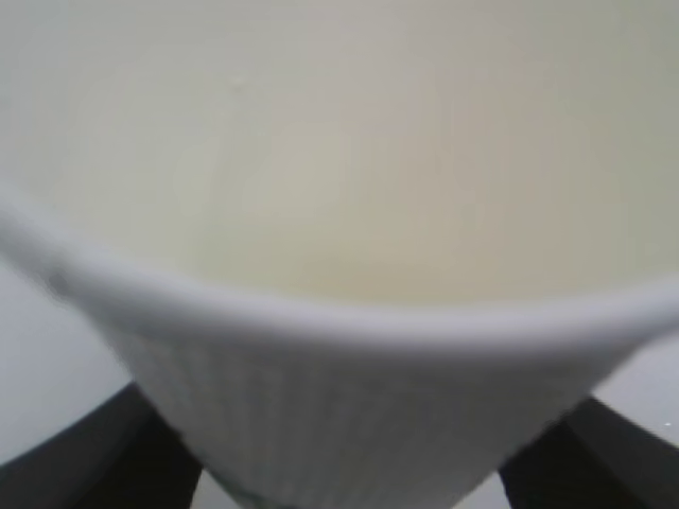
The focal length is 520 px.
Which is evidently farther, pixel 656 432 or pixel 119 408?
pixel 656 432

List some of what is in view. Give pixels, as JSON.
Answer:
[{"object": "cup", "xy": [349, 211]}]

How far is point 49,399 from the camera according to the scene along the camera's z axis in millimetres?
170

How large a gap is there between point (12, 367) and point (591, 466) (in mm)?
179

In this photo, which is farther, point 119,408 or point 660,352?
point 660,352

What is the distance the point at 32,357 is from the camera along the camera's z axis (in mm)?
180

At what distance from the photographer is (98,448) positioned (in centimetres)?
7.5

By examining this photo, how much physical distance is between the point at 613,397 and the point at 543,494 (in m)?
0.106

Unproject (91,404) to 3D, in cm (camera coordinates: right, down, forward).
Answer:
(-8.0, 5.4, 17.0)

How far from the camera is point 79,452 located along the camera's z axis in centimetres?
7.4

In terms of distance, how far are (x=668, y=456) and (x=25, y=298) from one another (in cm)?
20.5

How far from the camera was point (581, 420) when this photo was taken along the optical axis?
0.269 feet

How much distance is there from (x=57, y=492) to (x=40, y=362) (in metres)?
0.134

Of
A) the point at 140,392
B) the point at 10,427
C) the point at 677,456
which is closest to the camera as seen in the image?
the point at 677,456

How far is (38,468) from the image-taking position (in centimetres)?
7.0

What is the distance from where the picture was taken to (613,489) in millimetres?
66

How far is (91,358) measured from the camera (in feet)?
0.592

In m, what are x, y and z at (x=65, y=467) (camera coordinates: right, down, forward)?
(-0.037, 0.031, 0.070)
